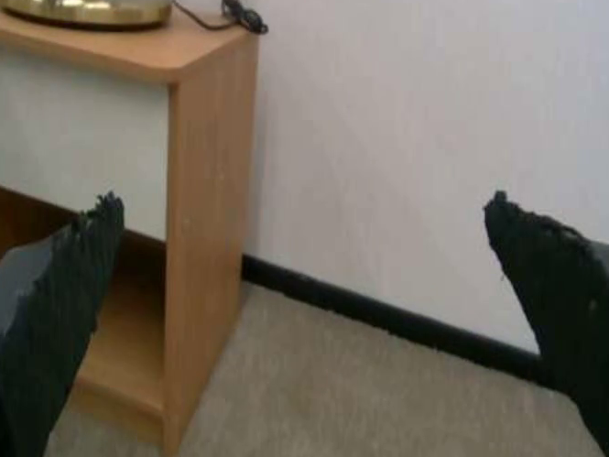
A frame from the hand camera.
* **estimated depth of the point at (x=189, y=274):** 23 inches.
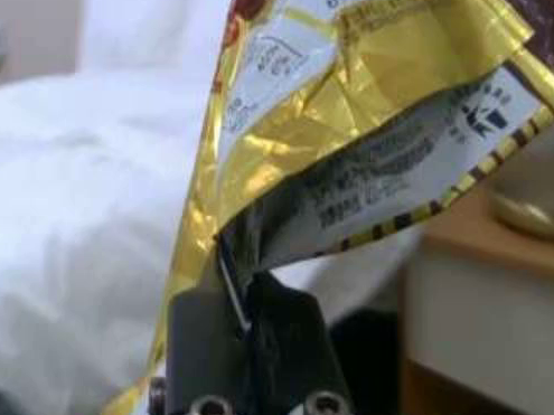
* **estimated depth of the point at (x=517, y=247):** 27 inches.
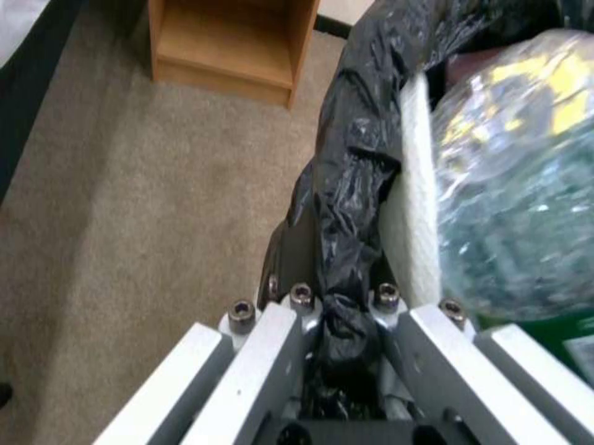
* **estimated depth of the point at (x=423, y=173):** 5 inches.
